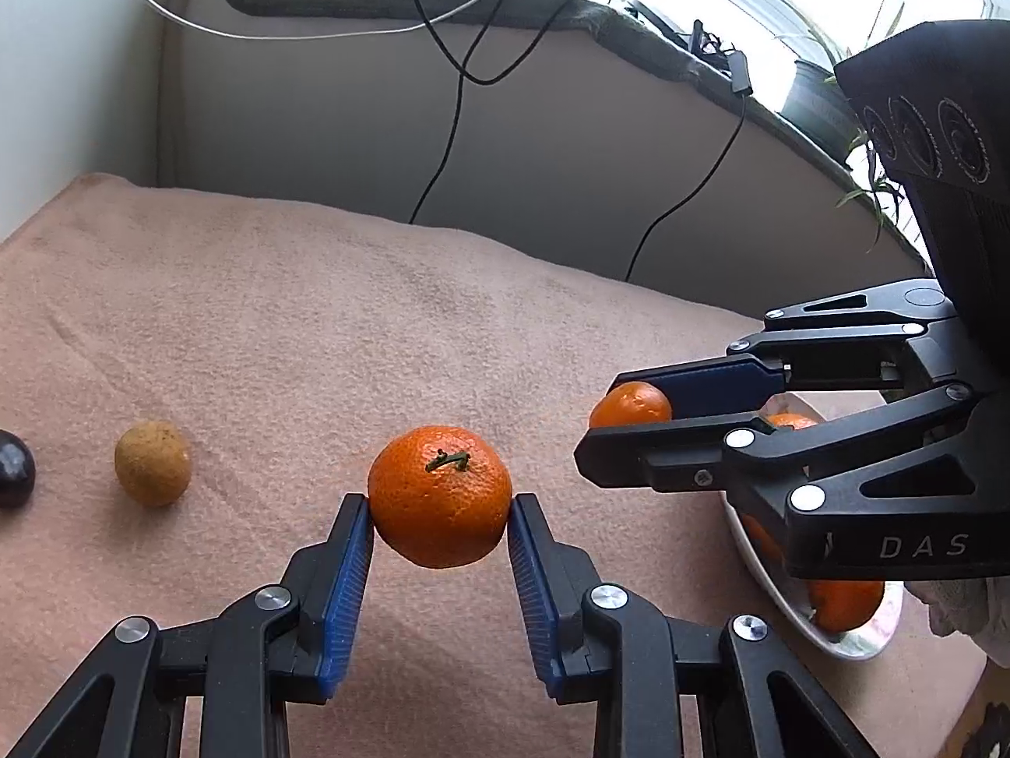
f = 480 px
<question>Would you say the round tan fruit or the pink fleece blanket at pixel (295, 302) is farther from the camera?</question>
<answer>the pink fleece blanket</answer>
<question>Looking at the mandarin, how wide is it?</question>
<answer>1.4 in</answer>
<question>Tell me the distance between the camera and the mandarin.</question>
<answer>4.2 in</answer>
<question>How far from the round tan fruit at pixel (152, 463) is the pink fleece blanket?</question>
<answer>4.5 in</answer>
